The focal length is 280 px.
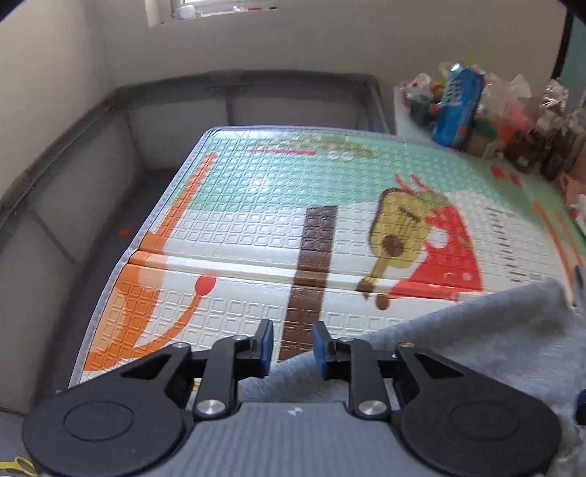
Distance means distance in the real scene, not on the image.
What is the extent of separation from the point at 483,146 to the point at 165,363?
552 mm

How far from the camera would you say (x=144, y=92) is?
111.1 centimetres

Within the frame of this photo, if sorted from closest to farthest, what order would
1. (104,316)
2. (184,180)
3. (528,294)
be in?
(528,294)
(104,316)
(184,180)

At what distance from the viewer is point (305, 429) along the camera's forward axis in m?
0.050

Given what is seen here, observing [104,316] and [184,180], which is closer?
[104,316]

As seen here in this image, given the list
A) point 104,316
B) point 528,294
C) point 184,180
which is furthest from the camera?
point 184,180

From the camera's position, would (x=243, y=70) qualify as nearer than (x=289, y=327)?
No

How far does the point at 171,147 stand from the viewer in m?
1.375

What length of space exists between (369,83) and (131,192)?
1.345m

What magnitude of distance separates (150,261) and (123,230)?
3.904 ft

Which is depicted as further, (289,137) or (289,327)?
(289,137)

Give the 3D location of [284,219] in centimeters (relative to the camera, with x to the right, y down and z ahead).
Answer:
(-1.0, -2.2, 31.9)

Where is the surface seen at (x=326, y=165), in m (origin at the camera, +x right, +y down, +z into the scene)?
(0.048, -0.106, 0.389)

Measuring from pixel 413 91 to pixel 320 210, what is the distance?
1.276ft

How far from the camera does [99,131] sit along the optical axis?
1038mm

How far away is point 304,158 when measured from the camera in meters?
0.401

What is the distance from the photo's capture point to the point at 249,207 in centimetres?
33.6

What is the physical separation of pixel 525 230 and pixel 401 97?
408 millimetres

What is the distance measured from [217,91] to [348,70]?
1.923ft

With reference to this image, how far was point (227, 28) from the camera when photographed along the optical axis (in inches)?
35.19

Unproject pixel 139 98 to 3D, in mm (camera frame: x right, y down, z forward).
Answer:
(-787, -739, 1135)

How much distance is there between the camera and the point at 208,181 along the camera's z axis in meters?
0.382

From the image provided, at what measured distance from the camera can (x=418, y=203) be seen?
33.2 cm
